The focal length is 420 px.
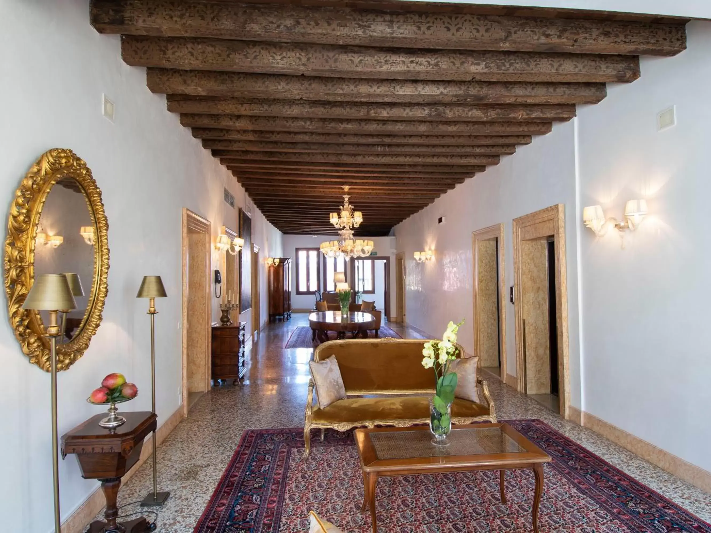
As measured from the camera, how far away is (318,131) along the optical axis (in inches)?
191

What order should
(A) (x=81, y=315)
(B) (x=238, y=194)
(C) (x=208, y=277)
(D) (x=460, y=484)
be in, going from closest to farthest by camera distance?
1. (A) (x=81, y=315)
2. (D) (x=460, y=484)
3. (C) (x=208, y=277)
4. (B) (x=238, y=194)

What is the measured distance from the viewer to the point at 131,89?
3.47m

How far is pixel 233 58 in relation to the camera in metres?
3.36

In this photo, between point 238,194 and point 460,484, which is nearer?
point 460,484

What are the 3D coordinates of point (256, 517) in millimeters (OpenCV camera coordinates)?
(-632, 1605, 2719)

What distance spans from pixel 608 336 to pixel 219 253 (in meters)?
5.22

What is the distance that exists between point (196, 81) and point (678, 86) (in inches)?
154

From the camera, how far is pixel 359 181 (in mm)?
7559

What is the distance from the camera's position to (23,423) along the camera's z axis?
83.9 inches

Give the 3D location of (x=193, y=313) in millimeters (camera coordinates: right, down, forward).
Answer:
(-2129, 615, 5619)

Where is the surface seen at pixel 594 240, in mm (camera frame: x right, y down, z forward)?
(2363, -256, 4140)

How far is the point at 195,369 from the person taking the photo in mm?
5748

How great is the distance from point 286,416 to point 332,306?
8.22m

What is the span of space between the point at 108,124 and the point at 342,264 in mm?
14217

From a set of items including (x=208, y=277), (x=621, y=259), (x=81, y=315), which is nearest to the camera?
(x=81, y=315)

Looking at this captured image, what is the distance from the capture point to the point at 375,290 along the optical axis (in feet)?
58.3

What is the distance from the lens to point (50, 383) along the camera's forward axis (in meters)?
2.37

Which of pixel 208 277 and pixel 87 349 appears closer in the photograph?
pixel 87 349

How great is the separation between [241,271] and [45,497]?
5767 millimetres

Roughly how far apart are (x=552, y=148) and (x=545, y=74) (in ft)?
4.83

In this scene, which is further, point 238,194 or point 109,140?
point 238,194

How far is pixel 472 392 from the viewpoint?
3853mm
